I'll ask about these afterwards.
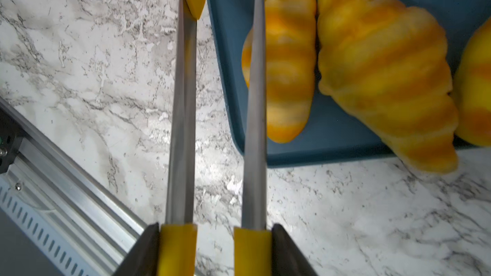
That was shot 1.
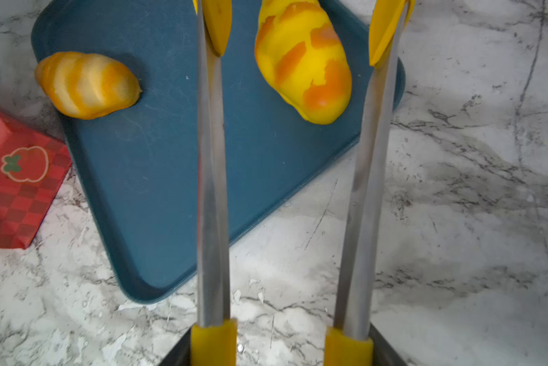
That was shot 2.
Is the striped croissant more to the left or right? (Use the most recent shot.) Left.
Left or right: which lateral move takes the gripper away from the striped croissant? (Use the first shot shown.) Left.
